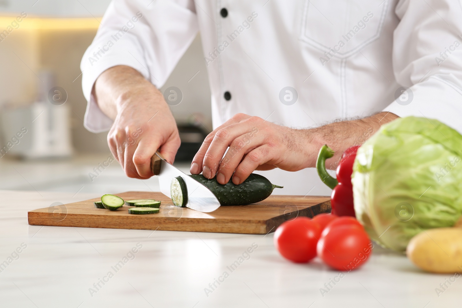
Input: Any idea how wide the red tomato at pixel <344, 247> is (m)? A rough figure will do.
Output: Approximately 0.05 m
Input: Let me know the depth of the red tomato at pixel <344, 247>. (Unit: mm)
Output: Approximately 686 mm
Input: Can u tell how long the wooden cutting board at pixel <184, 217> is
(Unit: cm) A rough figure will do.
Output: Approximately 39 cm
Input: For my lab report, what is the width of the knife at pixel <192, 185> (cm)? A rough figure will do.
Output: Approximately 4 cm
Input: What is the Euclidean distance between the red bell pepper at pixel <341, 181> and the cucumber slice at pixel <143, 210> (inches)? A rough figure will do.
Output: Approximately 11 in
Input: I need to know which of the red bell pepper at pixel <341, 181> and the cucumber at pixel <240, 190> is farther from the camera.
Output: The cucumber
